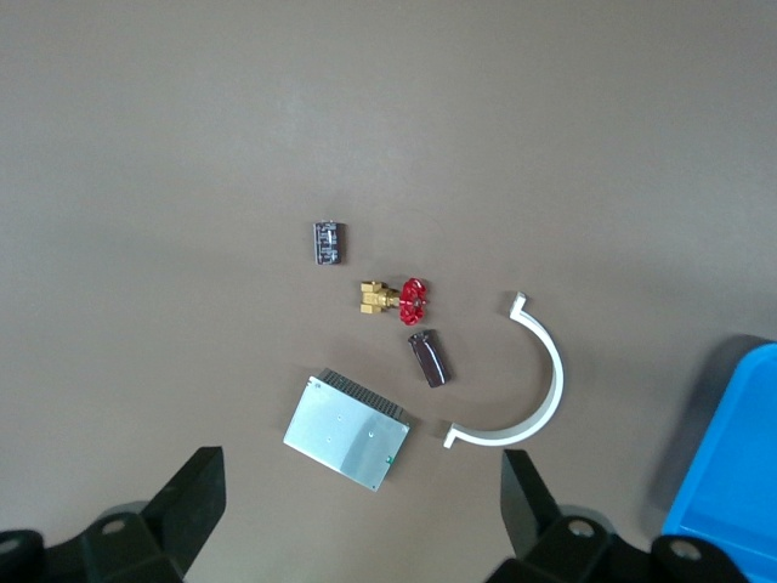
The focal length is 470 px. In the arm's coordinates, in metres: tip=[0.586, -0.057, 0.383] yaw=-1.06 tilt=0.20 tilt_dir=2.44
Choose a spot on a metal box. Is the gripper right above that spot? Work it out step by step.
Metal box: pixel (347, 431)
Where the gripper would land: (446, 297)
Gap right in the picture ~ -0.115 m
Gap up in the picture ~ -0.156 m
Picture right, in the arm's axes = (cos(yaw), sin(yaw)) = (cos(-1.06), sin(-1.06)) = (0.489, -0.872)
Picture up, in the arm's axes = (-sin(yaw), cos(yaw)) = (0.872, 0.489)
Move = gap right * picture right + gap up * picture up = -0.115 * (0.489, -0.872) + (-0.156) * (0.872, 0.489) = (-0.192, 0.024) m
New position = tip + move = (0.586, -0.057) + (-0.192, 0.024) = (0.394, -0.033) m
Distance to move = sqrt((-0.192)**2 + 0.024**2) = 0.193 m
Lined up (within 0.02 m)? 0.193 >= 0.02, so no
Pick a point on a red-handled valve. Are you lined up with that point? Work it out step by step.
Red-handled valve: pixel (396, 299)
Where the gripper would land: (446, 297)
Gap right in the picture ~ -0.054 m
Gap up in the picture ~ 0.002 m
Picture right, in the arm's axes = (cos(yaw), sin(yaw)) = (cos(-1.06), sin(-1.06)) = (0.489, -0.872)
Picture up, in the arm's axes = (-sin(yaw), cos(yaw)) = (0.872, 0.489)
Move = gap right * picture right + gap up * picture up = -0.054 * (0.489, -0.872) + 0.002 * (0.872, 0.489) = (-0.025, 0.048) m
New position = tip + move = (0.586, -0.057) + (-0.025, 0.048) = (0.561, -0.009) m
Distance to move = sqrt((-0.025)**2 + 0.048**2) = 0.054 m
Lined up (within 0.02 m)? 0.054 >= 0.02, so no
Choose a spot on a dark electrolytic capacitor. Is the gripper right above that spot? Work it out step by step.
Dark electrolytic capacitor: pixel (425, 358)
Where the gripper would land: (446, 297)
Gap right in the picture ~ -0.023 m
Gap up in the picture ~ -0.067 m
Picture right, in the arm's axes = (cos(yaw), sin(yaw)) = (cos(-1.06), sin(-1.06)) = (0.489, -0.872)
Picture up, in the arm's axes = (-sin(yaw), cos(yaw)) = (0.872, 0.489)
Move = gap right * picture right + gap up * picture up = -0.023 * (0.489, -0.872) + (-0.067) * (0.872, 0.489) = (-0.070, -0.013) m
New position = tip + move = (0.586, -0.057) + (-0.070, -0.013) = (0.516, -0.070) m
Distance to move = sqrt((-0.070)**2 + (-0.013)**2) = 0.071 m
Lined up (within 0.02 m)? 0.071 >= 0.02, so no
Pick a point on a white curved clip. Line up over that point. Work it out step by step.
White curved clip: pixel (557, 380)
Where the gripper would land: (446, 297)
Gap right in the picture ~ 0.121 m
Gap up in the picture ~ -0.086 m
Picture right, in the arm's axes = (cos(yaw), sin(yaw)) = (cos(-1.06), sin(-1.06)) = (0.489, -0.872)
Picture up, in the arm's axes = (-sin(yaw), cos(yaw)) = (0.872, 0.489)
Move = gap right * picture right + gap up * picture up = 0.121 * (0.489, -0.872) + (-0.086) * (0.872, 0.489) = (-0.016, -0.148) m
New position = tip + move = (0.586, -0.057) + (-0.016, -0.148) = (0.570, -0.205) m
Distance to move = sqrt((-0.016)**2 + (-0.148)**2) = 0.149 m
Lined up to begin with (within 0.02 m)? 0.149 >= 0.02, so no
